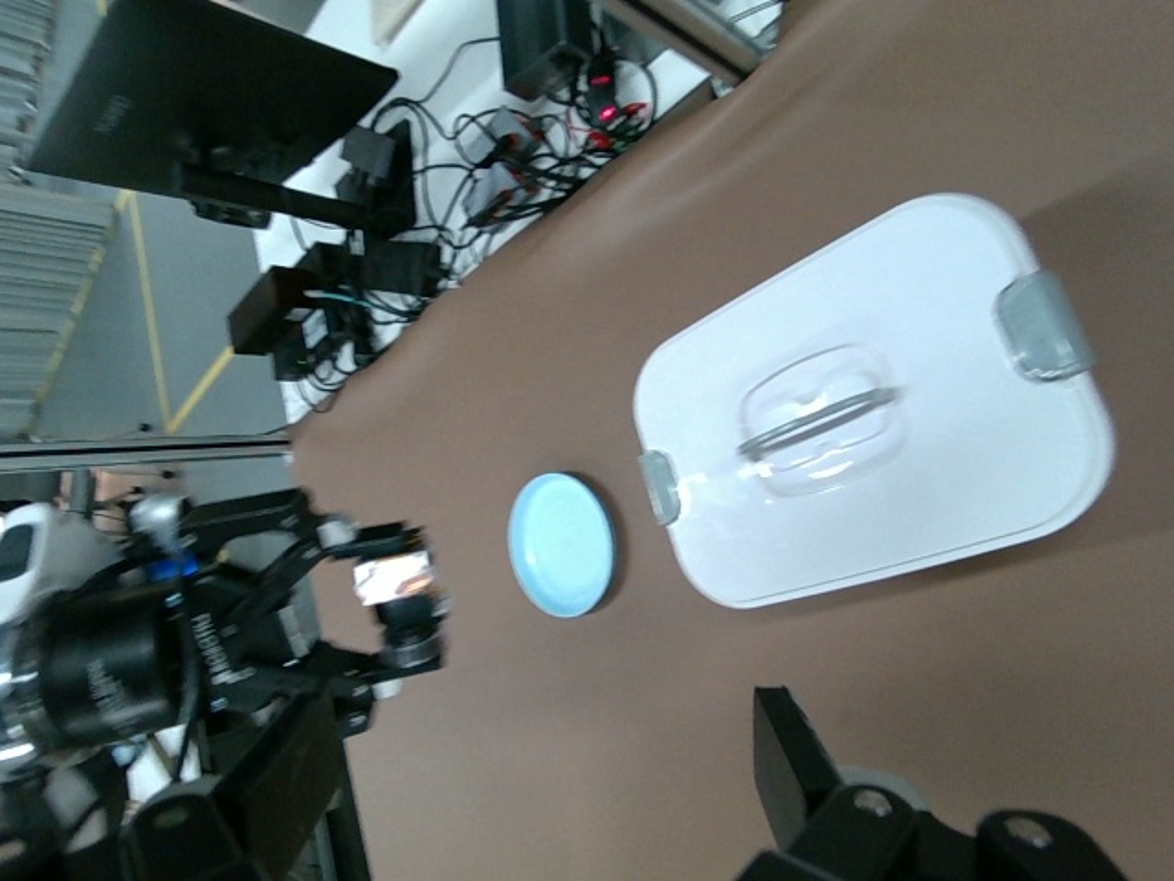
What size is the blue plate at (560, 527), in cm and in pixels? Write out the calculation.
Actual span ≈ 18.2 cm
Edges: (561, 474), (561, 615)
Span in the image = 615 - 474 = 141 px
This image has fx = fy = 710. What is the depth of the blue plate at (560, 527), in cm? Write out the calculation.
Depth = focal length × actual span / span in the image = 710 × 18.2 / 141 = 91.6 cm
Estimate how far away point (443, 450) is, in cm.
109.4
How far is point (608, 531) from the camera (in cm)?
85.5
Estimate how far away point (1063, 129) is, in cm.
54.4
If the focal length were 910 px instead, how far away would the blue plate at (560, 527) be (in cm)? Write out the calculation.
Depth = focal length × actual span / span in the image = 910 × 18.2 / 141 = 117.5 cm
